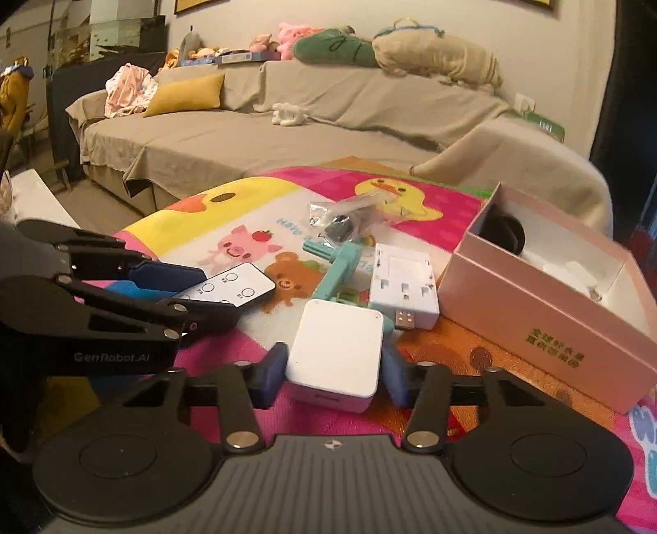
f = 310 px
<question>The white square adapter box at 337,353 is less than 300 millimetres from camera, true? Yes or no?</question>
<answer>yes</answer>
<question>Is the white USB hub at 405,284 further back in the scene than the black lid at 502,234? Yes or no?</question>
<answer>no</answer>
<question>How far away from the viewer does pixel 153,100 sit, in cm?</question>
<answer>roughly 121.7 centimetres</answer>
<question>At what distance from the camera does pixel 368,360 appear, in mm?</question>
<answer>roughly 129 millimetres</answer>
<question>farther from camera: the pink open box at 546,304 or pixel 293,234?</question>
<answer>pixel 293,234</answer>
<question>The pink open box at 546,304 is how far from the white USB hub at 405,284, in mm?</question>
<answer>roughly 101 millimetres</answer>
